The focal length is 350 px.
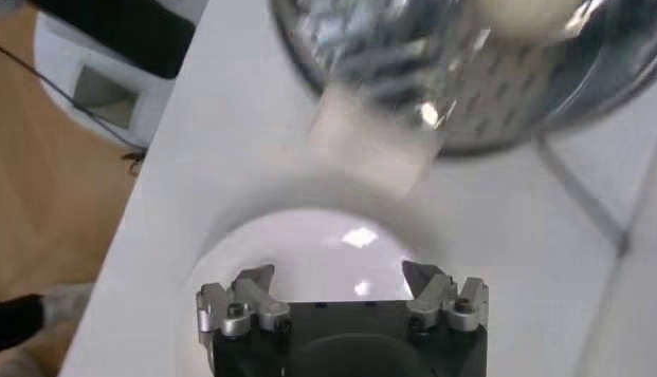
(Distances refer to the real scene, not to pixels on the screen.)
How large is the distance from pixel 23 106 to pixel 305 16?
1.382 m

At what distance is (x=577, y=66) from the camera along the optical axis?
0.279 meters

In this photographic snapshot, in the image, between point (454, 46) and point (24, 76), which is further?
point (24, 76)

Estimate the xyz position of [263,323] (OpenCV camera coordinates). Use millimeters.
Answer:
(-28, 60, 152)

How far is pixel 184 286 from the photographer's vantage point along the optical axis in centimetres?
39.5

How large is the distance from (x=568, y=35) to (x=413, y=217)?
9.34 inches

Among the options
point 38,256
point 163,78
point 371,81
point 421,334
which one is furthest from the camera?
point 38,256

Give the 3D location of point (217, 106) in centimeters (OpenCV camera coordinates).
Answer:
(-13.7, -10.1, 43.1)

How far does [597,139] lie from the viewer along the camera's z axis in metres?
0.441

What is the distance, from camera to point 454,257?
431 mm

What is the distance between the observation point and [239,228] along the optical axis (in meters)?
0.398

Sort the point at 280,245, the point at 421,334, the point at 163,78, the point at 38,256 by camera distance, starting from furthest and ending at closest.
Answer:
the point at 38,256, the point at 163,78, the point at 280,245, the point at 421,334

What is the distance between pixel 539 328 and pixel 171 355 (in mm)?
457

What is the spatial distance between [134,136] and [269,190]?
0.710 m

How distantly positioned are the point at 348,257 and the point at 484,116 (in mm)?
220

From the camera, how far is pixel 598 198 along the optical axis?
43.8 cm

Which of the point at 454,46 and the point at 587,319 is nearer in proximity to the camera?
the point at 454,46

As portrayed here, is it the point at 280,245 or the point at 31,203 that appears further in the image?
the point at 31,203

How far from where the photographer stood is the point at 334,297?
0.418 metres

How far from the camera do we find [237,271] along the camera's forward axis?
41.0 cm

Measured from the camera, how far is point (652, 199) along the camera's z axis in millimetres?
438

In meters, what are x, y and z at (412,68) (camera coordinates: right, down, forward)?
(0.069, -0.099, 0.287)

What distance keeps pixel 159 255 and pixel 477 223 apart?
1.296 feet
